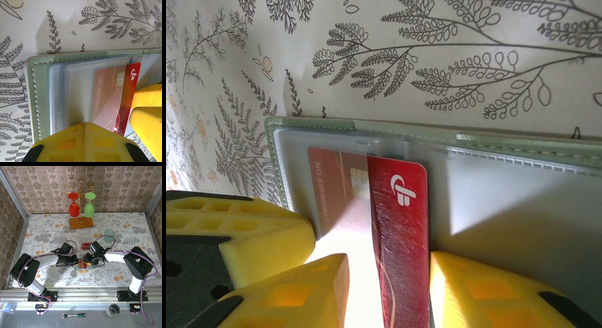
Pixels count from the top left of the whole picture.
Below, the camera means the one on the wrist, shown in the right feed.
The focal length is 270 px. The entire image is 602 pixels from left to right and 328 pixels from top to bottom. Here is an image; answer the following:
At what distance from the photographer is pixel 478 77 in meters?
0.071

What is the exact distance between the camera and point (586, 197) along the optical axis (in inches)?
2.41

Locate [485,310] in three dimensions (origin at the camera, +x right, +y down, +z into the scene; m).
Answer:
(0.022, 0.032, 0.057)

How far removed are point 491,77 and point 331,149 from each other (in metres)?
0.065

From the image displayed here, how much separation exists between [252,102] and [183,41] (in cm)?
9.1

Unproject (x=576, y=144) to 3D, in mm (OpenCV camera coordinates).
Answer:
(44, -4, 61)

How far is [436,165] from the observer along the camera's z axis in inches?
3.32

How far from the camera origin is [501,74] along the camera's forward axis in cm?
6.7

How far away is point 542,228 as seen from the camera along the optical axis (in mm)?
70

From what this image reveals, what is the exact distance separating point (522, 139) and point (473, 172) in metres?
0.016

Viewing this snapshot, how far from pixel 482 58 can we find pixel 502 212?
42 mm

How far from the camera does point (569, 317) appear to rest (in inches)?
2.12

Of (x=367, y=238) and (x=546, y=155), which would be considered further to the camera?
(x=367, y=238)

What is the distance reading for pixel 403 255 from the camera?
9.8 centimetres

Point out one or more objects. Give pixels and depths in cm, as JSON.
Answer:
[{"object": "red credit card", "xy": [402, 225], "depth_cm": 9.4}]

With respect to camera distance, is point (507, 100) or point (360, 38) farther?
point (360, 38)

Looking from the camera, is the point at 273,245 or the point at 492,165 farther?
the point at 273,245

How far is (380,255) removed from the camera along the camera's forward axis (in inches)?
4.14
